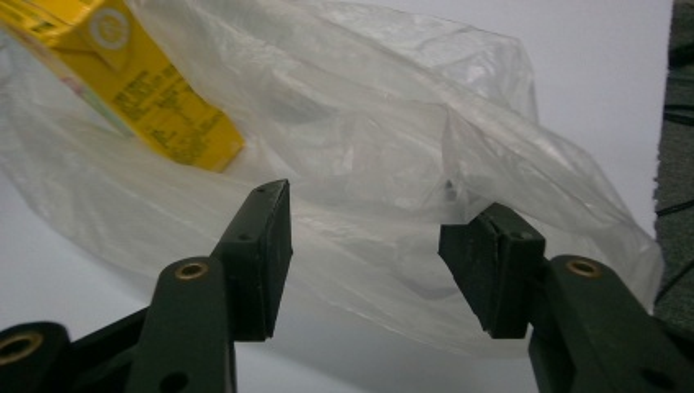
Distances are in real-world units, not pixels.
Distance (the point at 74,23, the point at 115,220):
12.4 cm.
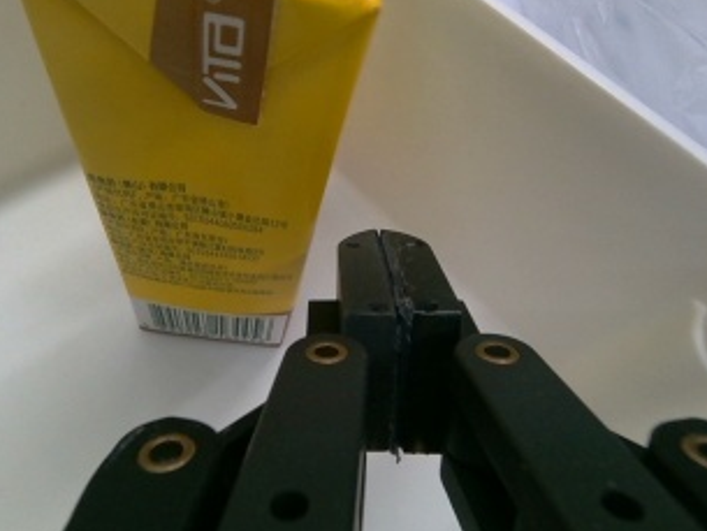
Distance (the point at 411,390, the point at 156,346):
8.6 cm.
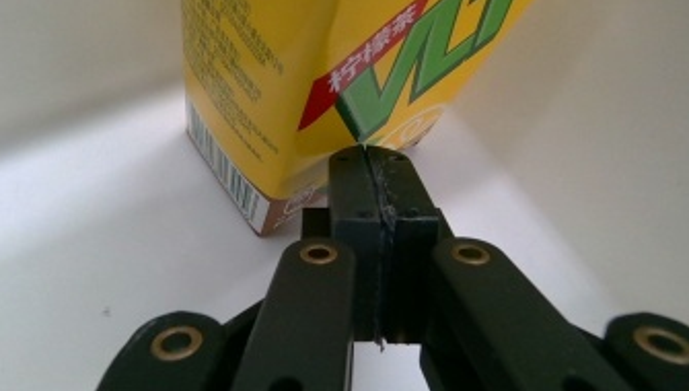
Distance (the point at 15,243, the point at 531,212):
14.9 cm.
